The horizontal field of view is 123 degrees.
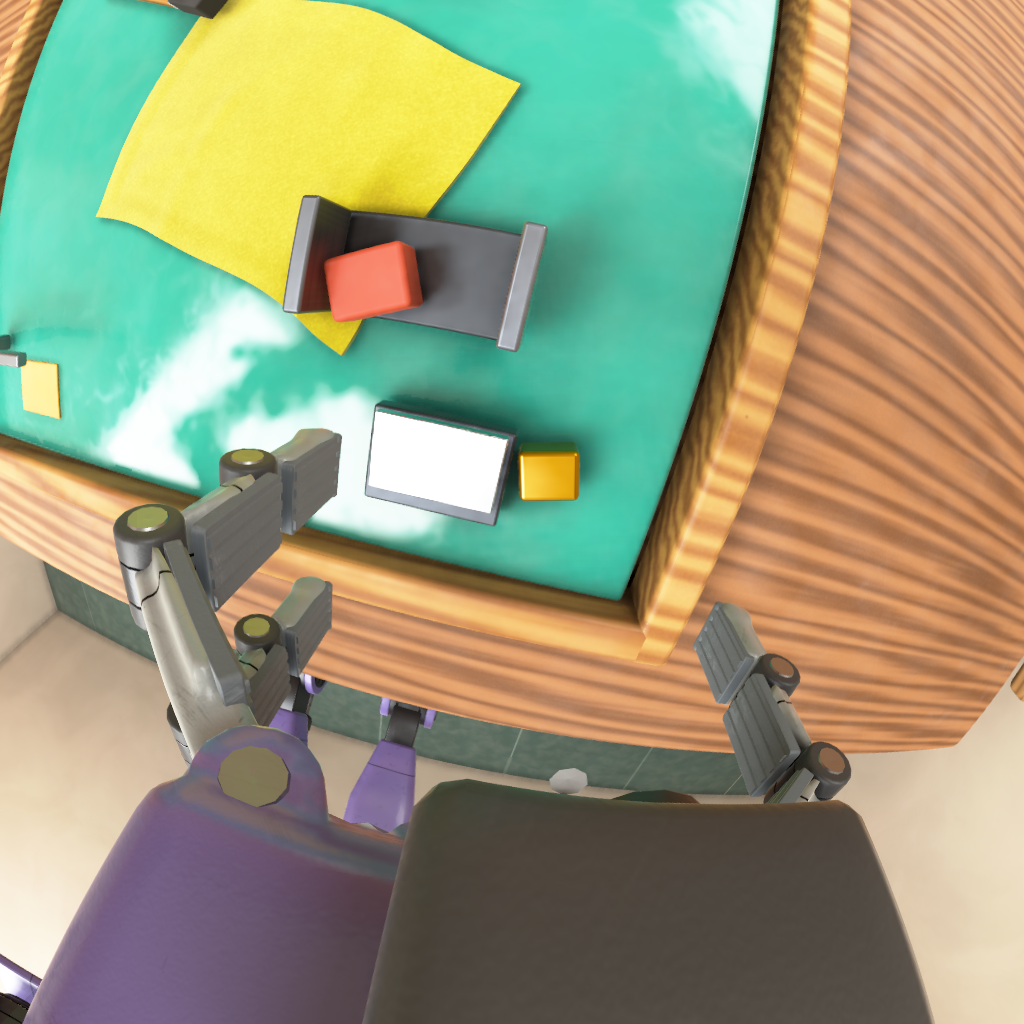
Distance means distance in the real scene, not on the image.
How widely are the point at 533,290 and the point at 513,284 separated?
11 millimetres

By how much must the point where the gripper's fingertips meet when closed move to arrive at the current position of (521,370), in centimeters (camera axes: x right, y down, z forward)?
(0.1, -9.9, 9.5)

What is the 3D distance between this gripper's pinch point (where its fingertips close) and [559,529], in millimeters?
134

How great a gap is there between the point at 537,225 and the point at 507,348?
54 millimetres

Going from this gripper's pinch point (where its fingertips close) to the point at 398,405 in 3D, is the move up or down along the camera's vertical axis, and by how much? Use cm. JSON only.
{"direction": "up", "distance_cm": 8.1}

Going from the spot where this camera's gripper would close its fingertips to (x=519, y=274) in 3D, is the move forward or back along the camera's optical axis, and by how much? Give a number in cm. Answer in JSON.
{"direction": "forward", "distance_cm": 2.4}

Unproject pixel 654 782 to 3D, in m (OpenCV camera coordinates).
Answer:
(0.523, 0.992, 1.503)

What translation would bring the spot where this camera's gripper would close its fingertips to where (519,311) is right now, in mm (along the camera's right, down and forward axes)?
(-1, -106, 31)

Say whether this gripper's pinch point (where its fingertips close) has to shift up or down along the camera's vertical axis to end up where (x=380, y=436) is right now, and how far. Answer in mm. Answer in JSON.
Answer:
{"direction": "up", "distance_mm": 63}

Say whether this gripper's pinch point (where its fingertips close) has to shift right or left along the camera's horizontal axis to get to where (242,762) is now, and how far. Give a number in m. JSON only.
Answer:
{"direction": "left", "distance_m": 0.032}

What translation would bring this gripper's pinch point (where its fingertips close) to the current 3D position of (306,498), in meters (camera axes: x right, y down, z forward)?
(-0.058, -0.028, -0.034)

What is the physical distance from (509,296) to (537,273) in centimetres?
1.6

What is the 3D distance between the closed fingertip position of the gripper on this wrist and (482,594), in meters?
0.13

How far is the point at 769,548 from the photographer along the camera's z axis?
310mm

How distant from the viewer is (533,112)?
188 mm

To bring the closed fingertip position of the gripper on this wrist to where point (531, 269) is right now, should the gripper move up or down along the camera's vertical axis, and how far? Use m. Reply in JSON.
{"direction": "up", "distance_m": 0.122}

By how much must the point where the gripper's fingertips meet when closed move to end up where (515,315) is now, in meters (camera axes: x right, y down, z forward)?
(-0.003, -0.104, 0.031)

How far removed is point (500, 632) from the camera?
0.944 ft

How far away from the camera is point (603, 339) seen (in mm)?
237

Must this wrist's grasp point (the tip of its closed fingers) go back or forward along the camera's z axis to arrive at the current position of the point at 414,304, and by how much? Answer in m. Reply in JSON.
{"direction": "forward", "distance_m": 0.053}
